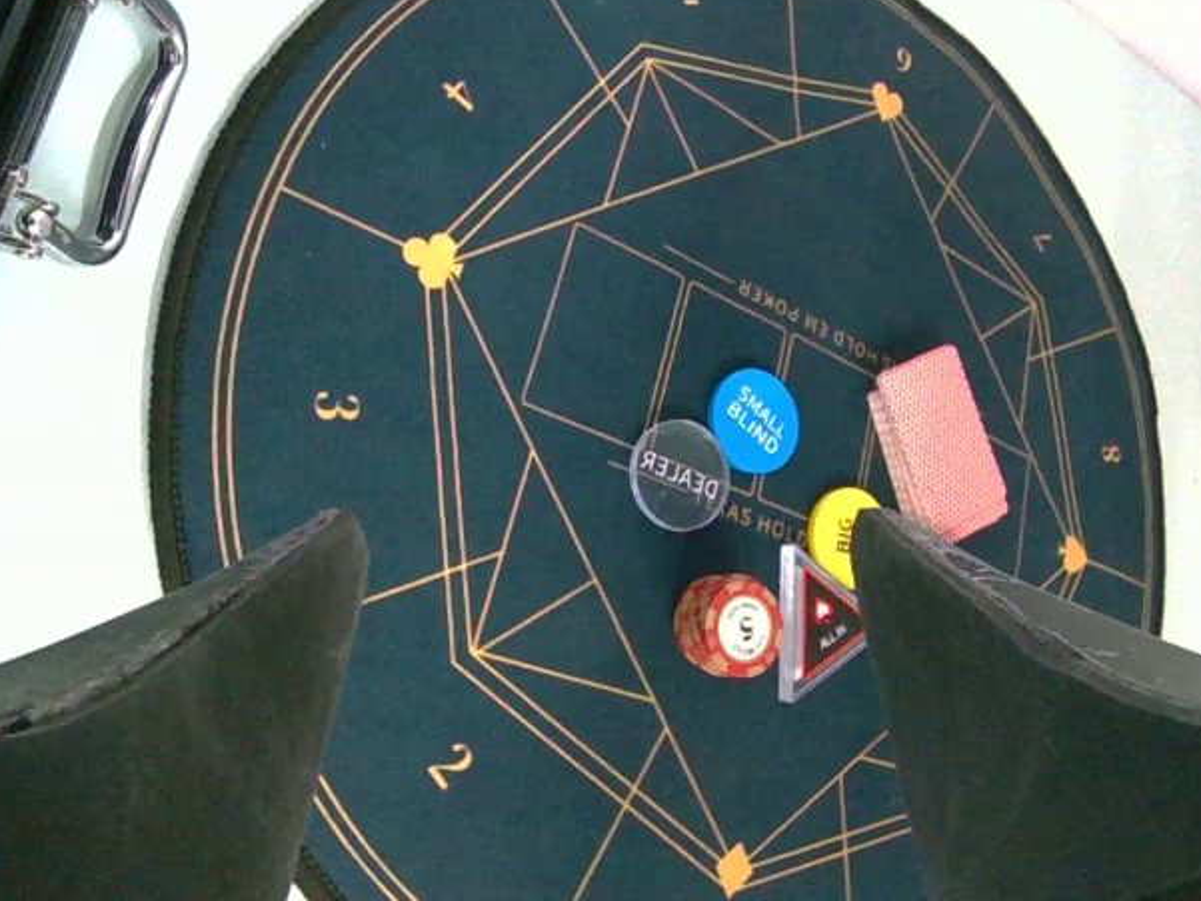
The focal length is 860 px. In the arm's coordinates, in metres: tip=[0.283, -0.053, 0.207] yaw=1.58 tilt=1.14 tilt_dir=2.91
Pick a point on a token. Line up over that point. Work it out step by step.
Token: pixel (822, 526)
Where the gripper would land: (364, 562)
Offset right in the picture ≈ 0.219 m
Offset up in the picture ≈ 0.021 m
Picture right, in the arm's axes = (cos(yaw), sin(yaw)) = (cos(1.58), sin(1.58)) = (-0.009, 1.000)
Picture up, in the arm's axes = (-sin(yaw), cos(yaw)) = (-1.000, -0.009)
Move = offset right × picture right + offset up × picture up = 0.219 × (-0.009, 1.000) + 0.021 × (-1.000, -0.009) = (-0.023, 0.219) m
Target = tip + move = (0.283, -0.053) + (-0.023, 0.219) = (0.260, 0.166) m
Length of the move = √((-0.023)² + 0.219²) = 0.220 m
Already lined up (within 0.02 m)? 0.220 ≥ 0.02, so no
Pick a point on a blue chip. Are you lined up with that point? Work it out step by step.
Blue chip: pixel (752, 412)
Where the gripper would land: (364, 562)
Offset right in the picture ≈ 0.177 m
Offset up in the picture ≈ 0.073 m
Picture right, in the arm's axes = (cos(yaw), sin(yaw)) = (cos(1.58), sin(1.58)) = (-0.009, 1.000)
Picture up, in the arm's axes = (-sin(yaw), cos(yaw)) = (-1.000, -0.009)
Move = offset right × picture right + offset up × picture up = 0.177 × (-0.009, 1.000) + 0.073 × (-1.000, -0.009) = (-0.075, 0.176) m
Target = tip + move = (0.283, -0.053) + (-0.075, 0.176) = (0.208, 0.123) m
Length of the move = √((-0.075)² + 0.176²) = 0.191 m
Lined up (within 0.02 m)? 0.191 ≥ 0.02, so no
